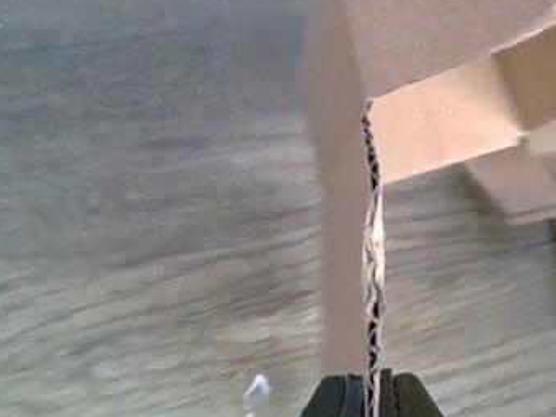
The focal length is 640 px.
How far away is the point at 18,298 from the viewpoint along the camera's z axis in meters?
0.342

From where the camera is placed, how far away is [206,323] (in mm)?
355

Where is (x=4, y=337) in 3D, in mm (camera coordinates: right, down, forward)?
(-132, 63, 335)

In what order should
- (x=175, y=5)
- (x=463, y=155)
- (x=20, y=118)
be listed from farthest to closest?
(x=175, y=5), (x=20, y=118), (x=463, y=155)

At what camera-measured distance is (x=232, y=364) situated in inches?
13.83

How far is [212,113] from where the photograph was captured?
393mm

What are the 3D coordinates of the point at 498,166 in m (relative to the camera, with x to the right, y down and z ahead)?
(0.144, -0.027, 0.403)

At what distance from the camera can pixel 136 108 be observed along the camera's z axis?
384 millimetres

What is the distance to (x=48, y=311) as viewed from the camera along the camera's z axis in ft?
1.123

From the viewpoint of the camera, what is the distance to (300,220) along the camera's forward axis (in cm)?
38.3

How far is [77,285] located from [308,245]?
0.415 feet

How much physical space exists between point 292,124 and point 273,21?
74 millimetres

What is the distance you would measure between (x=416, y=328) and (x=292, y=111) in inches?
6.05

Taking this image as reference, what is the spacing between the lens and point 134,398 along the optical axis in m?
0.337

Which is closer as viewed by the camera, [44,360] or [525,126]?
[525,126]

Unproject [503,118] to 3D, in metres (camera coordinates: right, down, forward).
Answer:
(0.104, -0.042, 0.284)

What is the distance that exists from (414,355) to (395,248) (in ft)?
0.213

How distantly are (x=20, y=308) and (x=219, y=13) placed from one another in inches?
8.29

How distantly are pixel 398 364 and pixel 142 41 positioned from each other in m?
0.246

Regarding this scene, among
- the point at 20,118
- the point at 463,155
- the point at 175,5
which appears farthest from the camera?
the point at 175,5

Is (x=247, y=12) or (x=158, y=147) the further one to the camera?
(x=247, y=12)

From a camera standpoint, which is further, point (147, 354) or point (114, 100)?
point (114, 100)

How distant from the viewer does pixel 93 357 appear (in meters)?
0.340
